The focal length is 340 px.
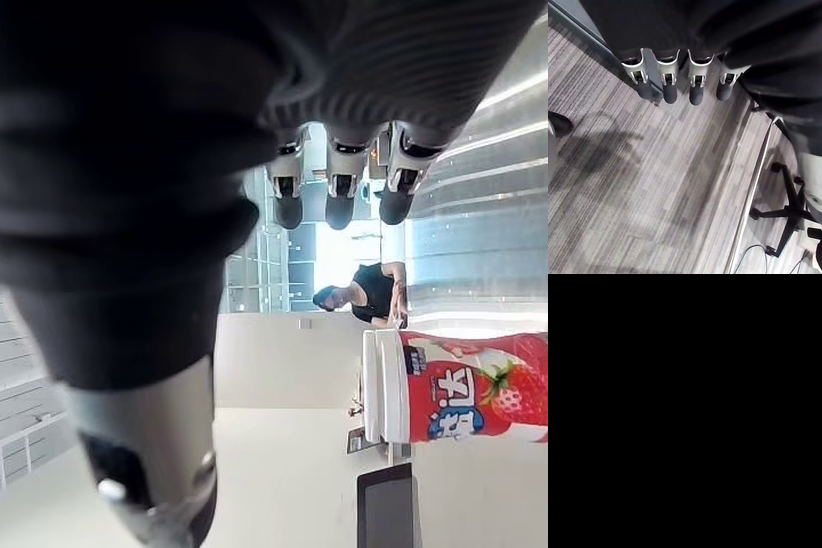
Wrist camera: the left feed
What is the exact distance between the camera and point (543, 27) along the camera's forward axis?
0.186 meters

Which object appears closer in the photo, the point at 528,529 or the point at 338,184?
the point at 338,184

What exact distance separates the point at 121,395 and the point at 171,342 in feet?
0.044

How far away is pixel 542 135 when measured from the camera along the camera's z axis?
0.197 metres

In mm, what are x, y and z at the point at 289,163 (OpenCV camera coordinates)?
(7, -47, 150)

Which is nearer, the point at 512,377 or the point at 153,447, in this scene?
the point at 153,447

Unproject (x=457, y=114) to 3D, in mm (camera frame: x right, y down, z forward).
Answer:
(46, -40, 86)

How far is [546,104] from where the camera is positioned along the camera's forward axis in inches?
7.56

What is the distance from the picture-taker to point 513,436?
0.188m

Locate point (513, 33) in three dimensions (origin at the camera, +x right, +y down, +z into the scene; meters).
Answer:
(0.045, -0.045, 0.064)

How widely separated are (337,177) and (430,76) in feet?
0.258

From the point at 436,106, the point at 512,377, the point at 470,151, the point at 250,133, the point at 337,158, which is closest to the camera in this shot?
the point at 250,133

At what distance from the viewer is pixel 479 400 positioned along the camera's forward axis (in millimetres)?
182

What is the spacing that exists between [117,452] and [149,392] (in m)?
0.015

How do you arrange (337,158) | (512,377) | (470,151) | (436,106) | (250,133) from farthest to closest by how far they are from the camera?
1. (470,151)
2. (512,377)
3. (337,158)
4. (436,106)
5. (250,133)

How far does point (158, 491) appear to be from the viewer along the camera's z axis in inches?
2.70

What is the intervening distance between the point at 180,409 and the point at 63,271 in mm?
33

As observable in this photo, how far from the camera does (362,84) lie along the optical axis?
0.243 ft

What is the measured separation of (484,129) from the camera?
26.8 centimetres

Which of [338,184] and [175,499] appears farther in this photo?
[338,184]

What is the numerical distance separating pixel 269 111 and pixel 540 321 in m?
0.224

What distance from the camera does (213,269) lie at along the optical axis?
0.199 feet

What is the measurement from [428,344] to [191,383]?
0.567 feet
